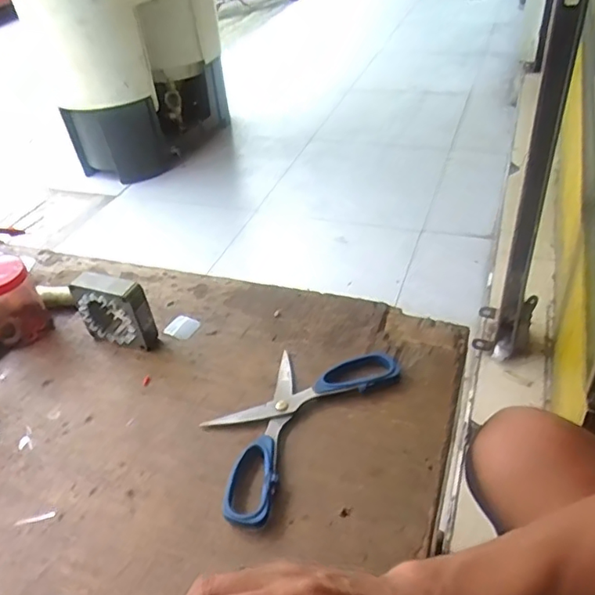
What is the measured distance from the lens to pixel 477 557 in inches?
12.74

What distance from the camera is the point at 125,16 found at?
6.849 feet

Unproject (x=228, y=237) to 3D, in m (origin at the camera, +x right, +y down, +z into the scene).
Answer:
(-0.263, -0.230, 2.127)

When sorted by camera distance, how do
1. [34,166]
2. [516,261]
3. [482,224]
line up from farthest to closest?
[34,166]
[482,224]
[516,261]

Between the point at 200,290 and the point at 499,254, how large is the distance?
99.3 cm

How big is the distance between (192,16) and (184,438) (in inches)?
89.96

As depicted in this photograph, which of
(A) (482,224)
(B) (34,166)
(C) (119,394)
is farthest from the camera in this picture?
(B) (34,166)

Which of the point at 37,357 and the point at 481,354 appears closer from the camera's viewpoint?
the point at 37,357

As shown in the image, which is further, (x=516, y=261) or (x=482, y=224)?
(x=482, y=224)

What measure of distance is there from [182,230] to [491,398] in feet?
4.80

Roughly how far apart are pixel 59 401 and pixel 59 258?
0.832ft

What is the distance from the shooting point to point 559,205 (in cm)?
142.4

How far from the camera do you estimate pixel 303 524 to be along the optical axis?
41.0 centimetres

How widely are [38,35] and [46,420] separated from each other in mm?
1967

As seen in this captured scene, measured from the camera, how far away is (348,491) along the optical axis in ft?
1.38

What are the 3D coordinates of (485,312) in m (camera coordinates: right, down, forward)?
(0.412, 0.033, 1.213)

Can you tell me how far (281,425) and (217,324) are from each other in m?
0.16

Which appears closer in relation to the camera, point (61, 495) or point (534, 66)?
point (61, 495)

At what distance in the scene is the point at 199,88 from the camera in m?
2.58

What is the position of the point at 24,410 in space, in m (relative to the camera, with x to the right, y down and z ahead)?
(-0.256, 0.106, 0.520)

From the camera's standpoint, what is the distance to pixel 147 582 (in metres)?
0.39

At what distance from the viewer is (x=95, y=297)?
536 mm

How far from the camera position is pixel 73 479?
0.46 metres
